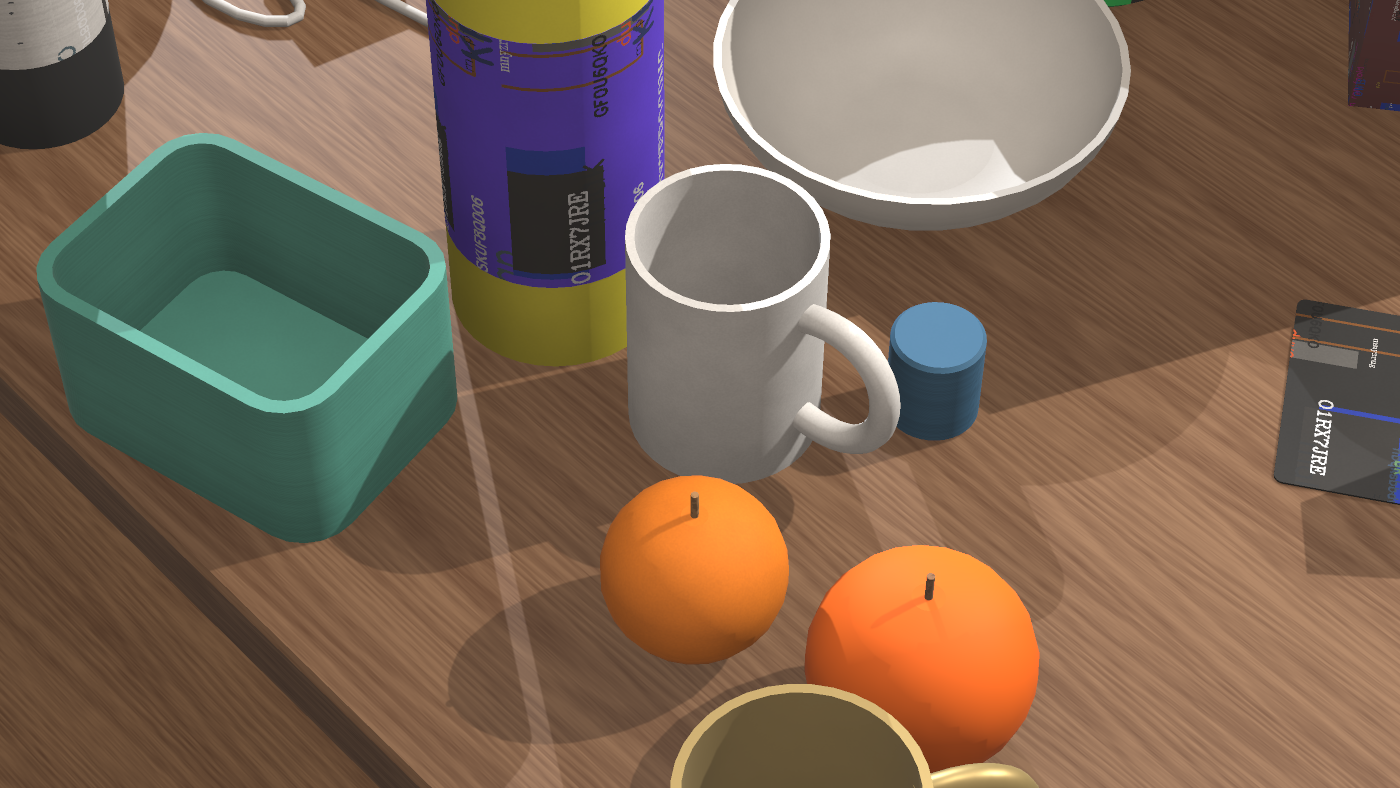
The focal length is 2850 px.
the spot at pixel (5,440) range from camera ... 1.763 m.
the cylinder located at (937,369) range from camera ... 0.943 m.
the bin located at (258,320) range from camera ... 1.001 m.
the bowl located at (923,100) range from camera ... 1.075 m.
